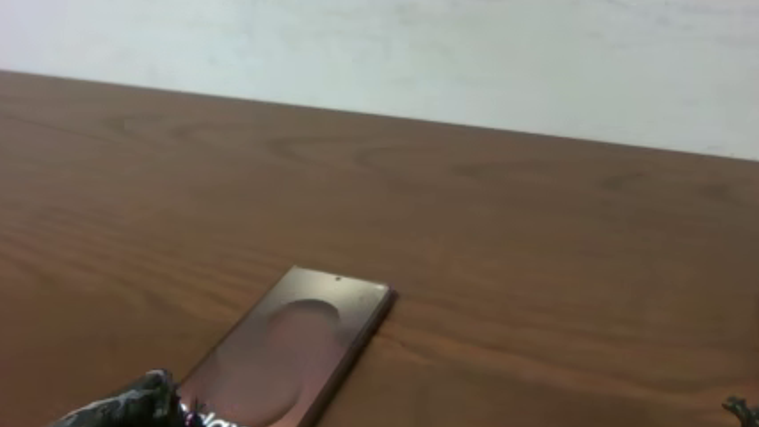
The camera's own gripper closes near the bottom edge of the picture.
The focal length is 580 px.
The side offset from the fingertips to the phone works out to 10.7cm left.
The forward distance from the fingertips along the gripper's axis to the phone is 16.8cm.
